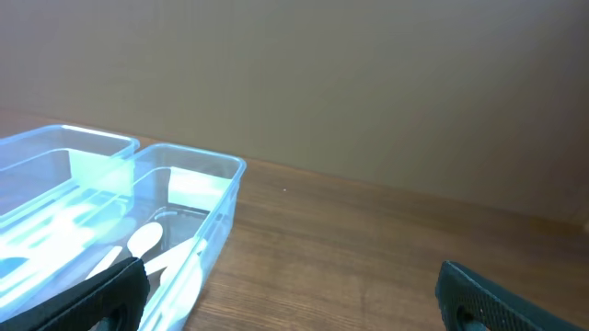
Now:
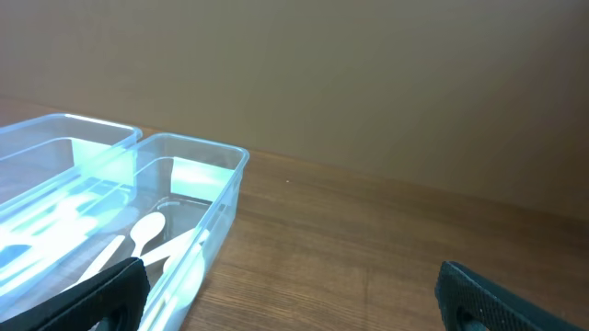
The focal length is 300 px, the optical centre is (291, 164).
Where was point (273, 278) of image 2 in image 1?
[271, 287]
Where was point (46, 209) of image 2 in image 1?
[43, 220]
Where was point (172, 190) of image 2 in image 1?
[169, 200]
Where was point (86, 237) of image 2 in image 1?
[82, 249]
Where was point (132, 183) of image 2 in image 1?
[129, 193]
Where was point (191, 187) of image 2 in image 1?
[189, 196]
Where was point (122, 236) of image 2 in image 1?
[120, 247]
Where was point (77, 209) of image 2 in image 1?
[74, 220]
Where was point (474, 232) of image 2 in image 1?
[470, 238]
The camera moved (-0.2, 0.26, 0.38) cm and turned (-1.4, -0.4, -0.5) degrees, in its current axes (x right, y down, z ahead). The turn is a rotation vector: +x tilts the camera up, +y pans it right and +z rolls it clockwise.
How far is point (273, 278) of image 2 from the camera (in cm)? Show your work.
In image 1: (271, 287)
Lens distortion: small
Without the rotation = (271, 287) rotated by (1.4, 0.4, 0.5) degrees = (272, 278)
Parallax in x = 272 - 273 = -1 px, too small to triangulate
Estimated depth: about 33.3 cm
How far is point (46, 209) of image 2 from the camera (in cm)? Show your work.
In image 1: (43, 220)
Lens distortion: small
Without the rotation = (43, 220) rotated by (1.4, 0.4, 0.5) degrees = (47, 210)
Parallax in x = 47 - 46 = 1 px, too small to triangulate
Estimated depth: about 35.6 cm
